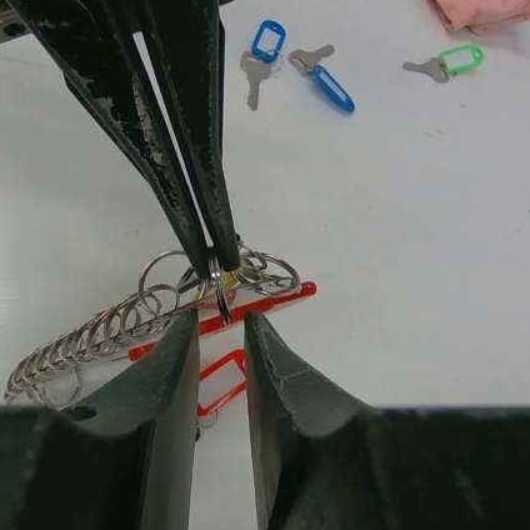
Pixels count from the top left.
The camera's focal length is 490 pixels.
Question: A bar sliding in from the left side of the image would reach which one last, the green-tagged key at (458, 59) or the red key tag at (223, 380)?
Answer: the green-tagged key

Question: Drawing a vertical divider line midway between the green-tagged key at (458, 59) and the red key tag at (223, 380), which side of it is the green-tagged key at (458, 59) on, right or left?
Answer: right

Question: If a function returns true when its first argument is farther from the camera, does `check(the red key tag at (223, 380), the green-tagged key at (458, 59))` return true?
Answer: no

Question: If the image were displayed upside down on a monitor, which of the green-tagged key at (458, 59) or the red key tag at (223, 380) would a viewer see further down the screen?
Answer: the green-tagged key

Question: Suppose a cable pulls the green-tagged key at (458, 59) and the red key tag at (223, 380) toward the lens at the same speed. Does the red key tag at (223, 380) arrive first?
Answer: yes

